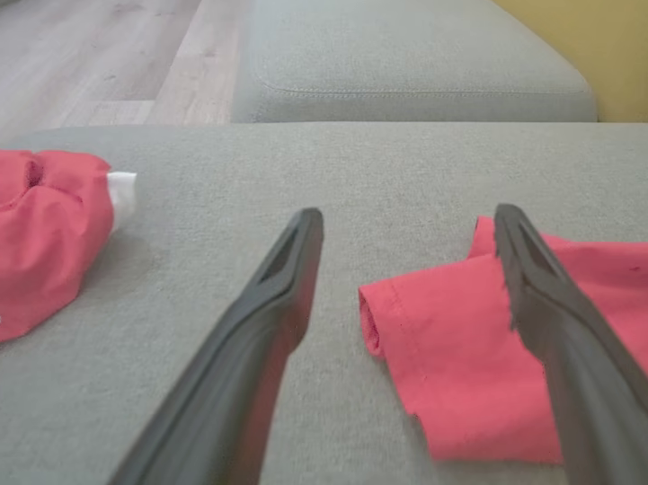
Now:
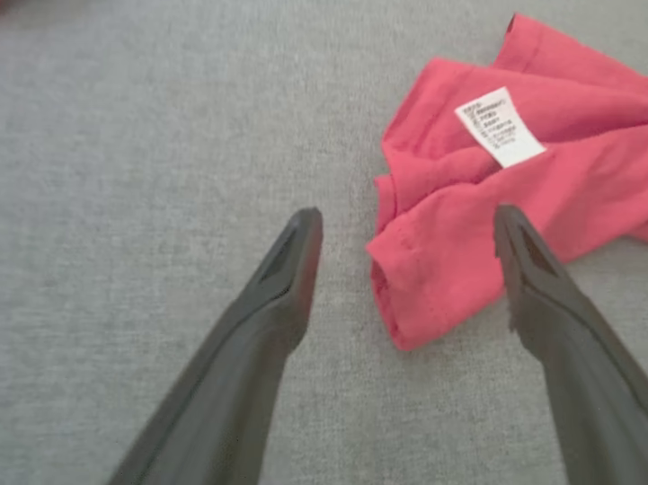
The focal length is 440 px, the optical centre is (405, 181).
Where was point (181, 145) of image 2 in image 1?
hidden
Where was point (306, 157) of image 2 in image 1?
[312, 380]
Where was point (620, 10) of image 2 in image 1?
[572, 179]
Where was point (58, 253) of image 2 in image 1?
out of view
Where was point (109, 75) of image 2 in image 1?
[161, 333]
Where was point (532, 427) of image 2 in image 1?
out of view
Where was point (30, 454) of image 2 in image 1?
out of view
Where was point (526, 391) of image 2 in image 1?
out of view
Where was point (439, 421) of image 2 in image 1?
out of view
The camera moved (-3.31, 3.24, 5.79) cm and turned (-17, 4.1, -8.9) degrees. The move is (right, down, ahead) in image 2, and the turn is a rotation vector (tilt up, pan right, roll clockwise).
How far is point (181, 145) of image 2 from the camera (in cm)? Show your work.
In image 1: hidden, so can't triangulate
Depth by eye ≈ 16.4 cm
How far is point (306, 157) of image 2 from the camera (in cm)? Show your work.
In image 1: (312, 380)
Lens distortion: small
Without the rotation = (312, 380) rotated by (17, -4.1, 8.9) degrees = (269, 223)
Disparity in y = 223 - 157 = 66 px
Pixels from centre = 223 - 181 = 42 px
Depth = (focal length * move down - pixels from centre * move ahead) / disparity = (440 * 3.24 - 42 * 5.79) / 66 = (1425.6 - 243.18) / 66 = 1182.42 / 66 = 17.9 cm
